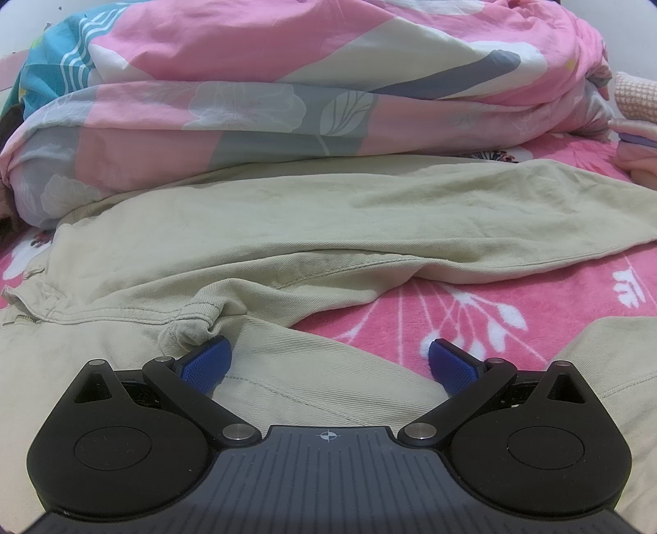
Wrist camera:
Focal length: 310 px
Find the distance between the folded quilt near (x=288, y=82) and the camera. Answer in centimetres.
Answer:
That's 25cm.
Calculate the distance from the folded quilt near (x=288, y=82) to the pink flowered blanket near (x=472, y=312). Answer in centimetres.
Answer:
roughly 25cm
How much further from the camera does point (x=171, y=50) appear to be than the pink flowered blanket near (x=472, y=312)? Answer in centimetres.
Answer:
About 6cm further away.
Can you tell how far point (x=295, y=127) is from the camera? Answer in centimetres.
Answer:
Point (x=295, y=127) sits about 27cm away.
